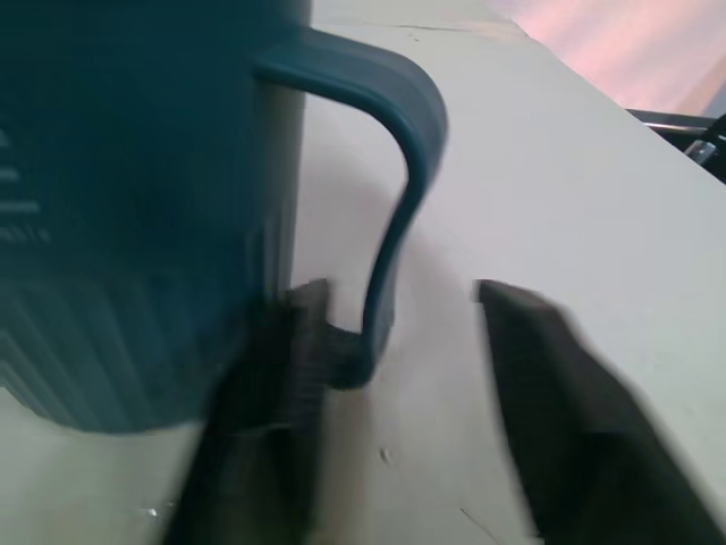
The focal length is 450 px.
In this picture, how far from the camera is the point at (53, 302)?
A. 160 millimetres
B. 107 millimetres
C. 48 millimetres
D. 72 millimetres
D. 72 millimetres
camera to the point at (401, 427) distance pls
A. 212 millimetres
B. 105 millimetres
B. 105 millimetres
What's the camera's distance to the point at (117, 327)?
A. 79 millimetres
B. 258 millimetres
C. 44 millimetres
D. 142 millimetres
A. 79 millimetres
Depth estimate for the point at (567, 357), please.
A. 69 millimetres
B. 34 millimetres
A. 69 millimetres
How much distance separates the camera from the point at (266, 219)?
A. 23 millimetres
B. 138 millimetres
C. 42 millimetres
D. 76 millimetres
D. 76 millimetres
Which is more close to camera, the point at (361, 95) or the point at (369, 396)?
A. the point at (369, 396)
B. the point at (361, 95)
B. the point at (361, 95)
